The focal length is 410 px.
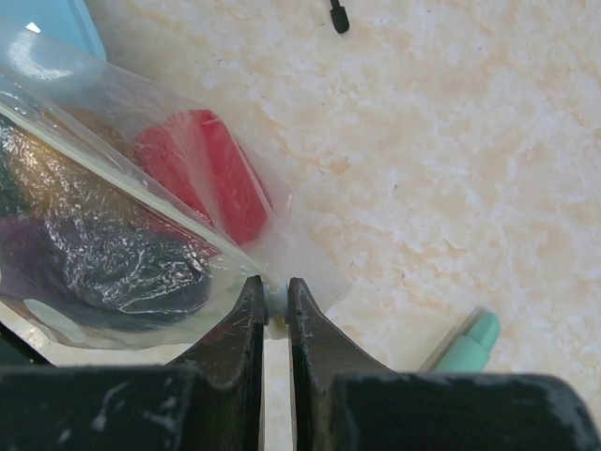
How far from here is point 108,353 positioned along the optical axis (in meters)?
0.310

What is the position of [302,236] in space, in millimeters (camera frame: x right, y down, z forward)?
(2, 10, 357)

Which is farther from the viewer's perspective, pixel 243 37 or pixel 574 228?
pixel 574 228

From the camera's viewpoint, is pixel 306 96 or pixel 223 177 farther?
pixel 306 96

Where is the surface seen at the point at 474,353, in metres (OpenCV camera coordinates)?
(0.156, 0.115, 0.365)

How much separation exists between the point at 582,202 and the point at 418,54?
0.242 metres

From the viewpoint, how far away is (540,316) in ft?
1.379

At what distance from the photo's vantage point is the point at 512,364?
0.409 m

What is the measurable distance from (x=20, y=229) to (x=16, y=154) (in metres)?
0.029

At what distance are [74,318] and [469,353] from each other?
32.8cm

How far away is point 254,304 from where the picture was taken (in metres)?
0.112

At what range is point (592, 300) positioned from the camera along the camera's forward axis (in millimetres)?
440

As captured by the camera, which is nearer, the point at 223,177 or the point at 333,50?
the point at 223,177

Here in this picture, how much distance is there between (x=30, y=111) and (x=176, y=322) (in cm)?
8.8

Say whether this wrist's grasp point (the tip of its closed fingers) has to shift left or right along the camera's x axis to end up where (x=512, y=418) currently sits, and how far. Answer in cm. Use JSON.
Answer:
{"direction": "right", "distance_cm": 2.3}

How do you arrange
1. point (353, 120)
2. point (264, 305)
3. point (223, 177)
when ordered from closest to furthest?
point (264, 305)
point (223, 177)
point (353, 120)

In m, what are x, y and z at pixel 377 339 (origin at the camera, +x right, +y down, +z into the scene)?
(0.071, 0.104, 0.371)

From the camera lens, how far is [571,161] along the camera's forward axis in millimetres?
441

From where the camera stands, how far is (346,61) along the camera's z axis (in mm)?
376

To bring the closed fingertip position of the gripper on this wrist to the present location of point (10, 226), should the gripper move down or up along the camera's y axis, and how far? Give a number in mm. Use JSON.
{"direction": "up", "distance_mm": 21}

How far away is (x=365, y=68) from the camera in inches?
14.98

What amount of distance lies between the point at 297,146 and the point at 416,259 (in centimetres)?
15.4

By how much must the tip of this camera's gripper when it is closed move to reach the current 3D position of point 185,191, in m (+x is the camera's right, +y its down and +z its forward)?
(-0.039, -0.035, 0.012)

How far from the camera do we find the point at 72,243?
0.147 metres

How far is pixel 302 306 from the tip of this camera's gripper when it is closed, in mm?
39

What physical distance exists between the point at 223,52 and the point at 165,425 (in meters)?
0.359

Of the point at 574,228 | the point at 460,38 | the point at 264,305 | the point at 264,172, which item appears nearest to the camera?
the point at 264,305
